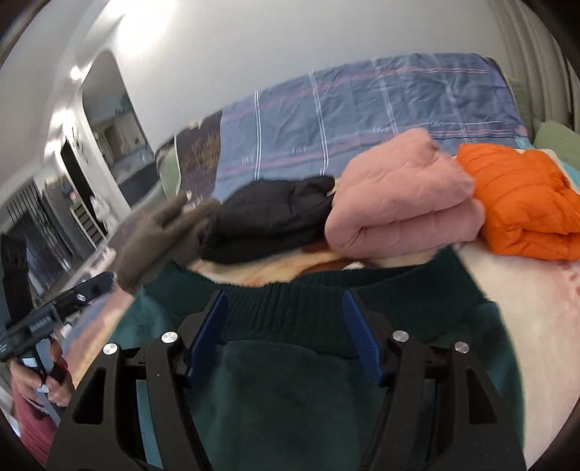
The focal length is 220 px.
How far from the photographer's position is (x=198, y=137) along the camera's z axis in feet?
4.05

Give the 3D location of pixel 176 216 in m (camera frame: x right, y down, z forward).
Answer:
(-0.261, -0.037, 0.481)

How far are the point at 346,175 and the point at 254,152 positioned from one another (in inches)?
30.82

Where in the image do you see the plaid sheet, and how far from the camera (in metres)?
(363, 108), 0.807 metres

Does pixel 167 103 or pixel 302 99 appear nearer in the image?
pixel 302 99

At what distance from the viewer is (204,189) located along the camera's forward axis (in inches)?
47.95

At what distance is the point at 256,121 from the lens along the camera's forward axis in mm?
1032

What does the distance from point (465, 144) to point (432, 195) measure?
0.31m

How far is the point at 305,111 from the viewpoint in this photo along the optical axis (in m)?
0.92

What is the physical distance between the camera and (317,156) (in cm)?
91.1

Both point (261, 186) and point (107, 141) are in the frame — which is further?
point (107, 141)

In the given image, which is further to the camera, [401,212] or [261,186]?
[261,186]

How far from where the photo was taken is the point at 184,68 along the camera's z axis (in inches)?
43.87

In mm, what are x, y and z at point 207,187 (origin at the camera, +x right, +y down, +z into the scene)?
(-452, -252, 1202)

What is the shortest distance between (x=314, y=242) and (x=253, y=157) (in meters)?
0.82

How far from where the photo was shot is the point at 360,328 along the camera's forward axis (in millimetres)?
84

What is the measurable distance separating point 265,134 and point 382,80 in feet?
2.03

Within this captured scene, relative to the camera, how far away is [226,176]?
1.07 m
